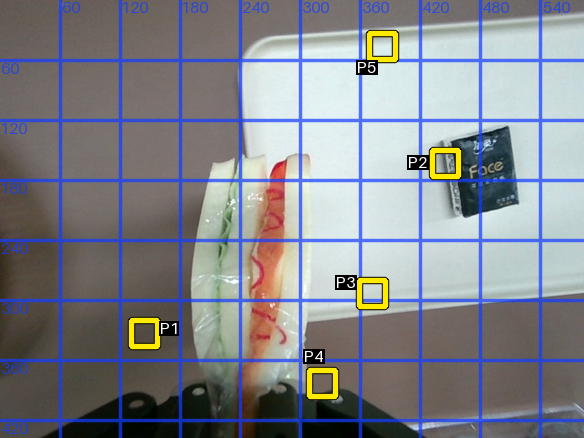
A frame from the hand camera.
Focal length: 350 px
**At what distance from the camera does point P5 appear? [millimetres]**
It's 320 mm away.

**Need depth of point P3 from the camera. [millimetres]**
I'd estimate 364 mm.

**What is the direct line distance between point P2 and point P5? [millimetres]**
They're about 124 mm apart.

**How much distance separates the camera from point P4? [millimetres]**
385 mm or so.

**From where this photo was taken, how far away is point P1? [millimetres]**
Around 364 mm.

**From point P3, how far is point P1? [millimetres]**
Roughly 239 mm in a straight line.

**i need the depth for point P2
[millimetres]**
343 mm, roughly.

